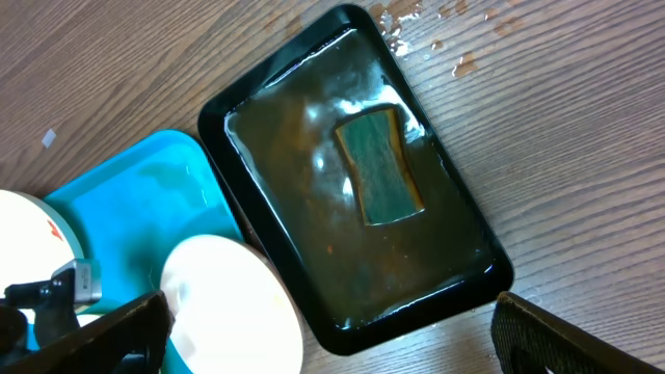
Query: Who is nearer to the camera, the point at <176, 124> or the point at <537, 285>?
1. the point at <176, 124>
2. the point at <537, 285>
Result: 2
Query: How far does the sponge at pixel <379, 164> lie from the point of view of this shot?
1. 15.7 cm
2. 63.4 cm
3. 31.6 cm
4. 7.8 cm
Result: 3
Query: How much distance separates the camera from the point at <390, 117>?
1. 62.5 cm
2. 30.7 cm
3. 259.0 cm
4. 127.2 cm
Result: 2
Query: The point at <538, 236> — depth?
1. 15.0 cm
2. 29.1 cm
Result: 2
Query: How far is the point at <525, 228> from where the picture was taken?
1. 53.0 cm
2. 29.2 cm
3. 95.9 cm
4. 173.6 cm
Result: 2
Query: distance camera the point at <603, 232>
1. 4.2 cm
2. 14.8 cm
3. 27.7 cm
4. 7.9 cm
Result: 3
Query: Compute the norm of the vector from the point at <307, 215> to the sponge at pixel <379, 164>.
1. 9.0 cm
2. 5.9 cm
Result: 1
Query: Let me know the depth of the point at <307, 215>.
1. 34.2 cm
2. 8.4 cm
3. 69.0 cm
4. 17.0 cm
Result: 1
